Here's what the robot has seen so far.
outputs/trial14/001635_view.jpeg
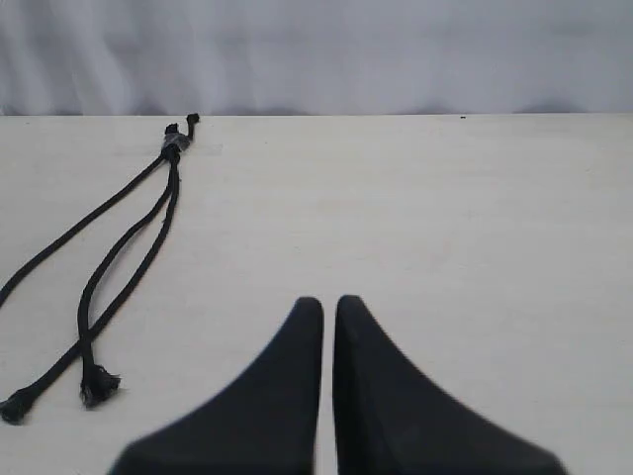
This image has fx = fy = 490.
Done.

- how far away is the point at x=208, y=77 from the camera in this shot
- 69.3 cm
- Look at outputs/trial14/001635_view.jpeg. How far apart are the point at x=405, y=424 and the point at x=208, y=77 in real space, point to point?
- 68.8 cm
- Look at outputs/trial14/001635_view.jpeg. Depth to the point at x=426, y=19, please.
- 61.9 cm
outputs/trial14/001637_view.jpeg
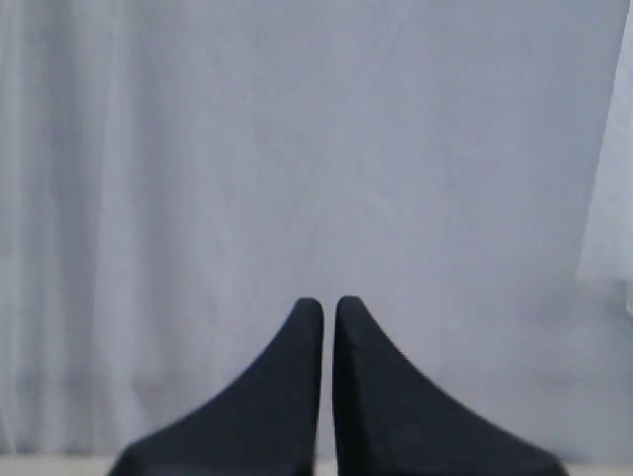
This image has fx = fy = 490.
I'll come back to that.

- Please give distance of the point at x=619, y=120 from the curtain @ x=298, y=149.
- 39.1 cm
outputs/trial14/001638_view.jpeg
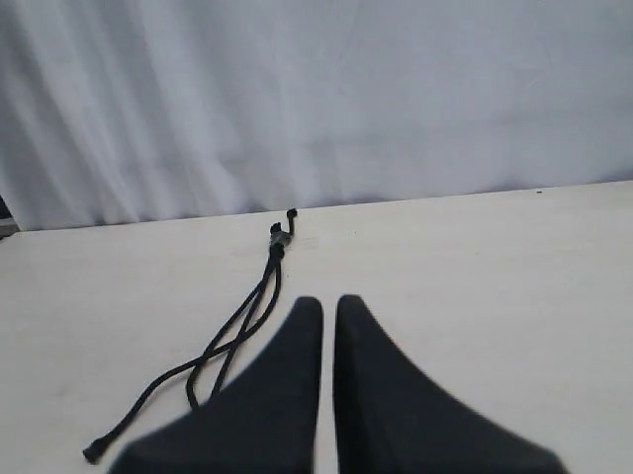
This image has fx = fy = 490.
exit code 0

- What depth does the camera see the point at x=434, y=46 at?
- 64.8 cm
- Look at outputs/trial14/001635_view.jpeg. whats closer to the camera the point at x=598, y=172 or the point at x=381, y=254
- the point at x=381, y=254
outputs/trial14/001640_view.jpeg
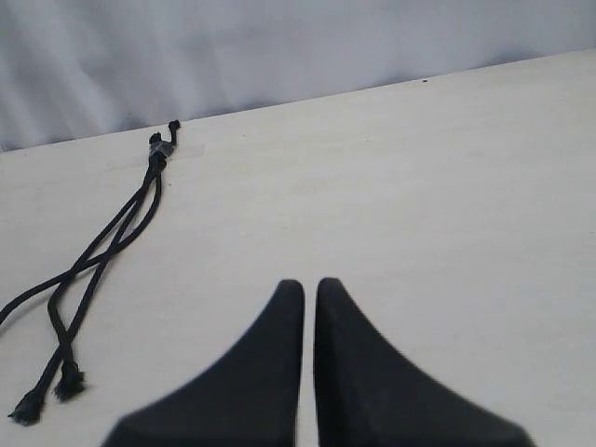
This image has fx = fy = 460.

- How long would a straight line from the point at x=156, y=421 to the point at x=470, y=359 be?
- 28.7 cm
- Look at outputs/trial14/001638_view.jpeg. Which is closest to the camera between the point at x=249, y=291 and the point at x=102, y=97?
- the point at x=249, y=291
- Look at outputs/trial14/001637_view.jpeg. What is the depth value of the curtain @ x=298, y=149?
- 63.7 cm
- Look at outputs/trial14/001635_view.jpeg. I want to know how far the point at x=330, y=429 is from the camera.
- 29.9 cm
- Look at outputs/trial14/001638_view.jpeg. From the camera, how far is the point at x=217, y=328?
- 59.2 cm
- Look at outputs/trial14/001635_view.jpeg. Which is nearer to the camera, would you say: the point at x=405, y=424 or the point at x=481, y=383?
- the point at x=405, y=424
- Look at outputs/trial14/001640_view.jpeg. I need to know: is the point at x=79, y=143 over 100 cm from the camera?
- no
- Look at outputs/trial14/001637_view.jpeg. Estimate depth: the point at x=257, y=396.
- 7.2 cm
